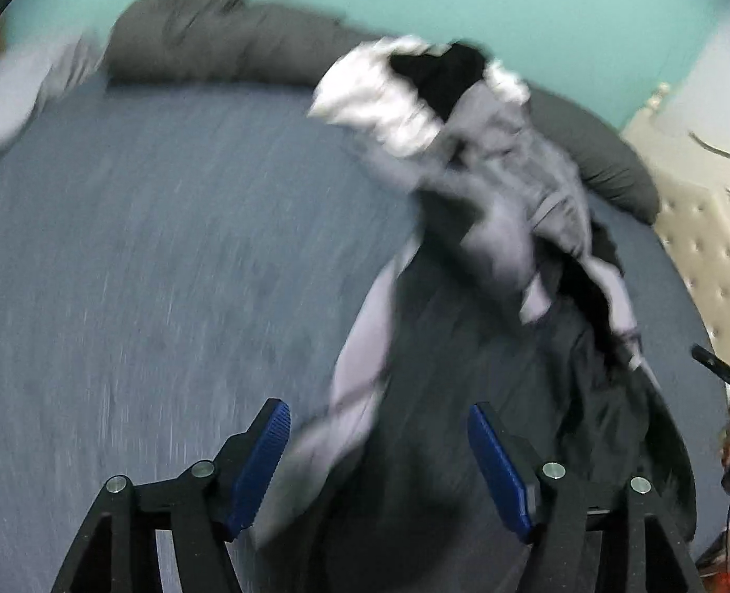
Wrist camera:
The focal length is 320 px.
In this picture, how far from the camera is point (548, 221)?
45.5 cm
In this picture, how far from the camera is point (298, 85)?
58.0 cm
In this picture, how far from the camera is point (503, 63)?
84.6 cm
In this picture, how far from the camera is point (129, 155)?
37.1 cm
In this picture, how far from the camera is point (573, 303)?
42.0 cm
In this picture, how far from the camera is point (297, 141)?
48.6 cm
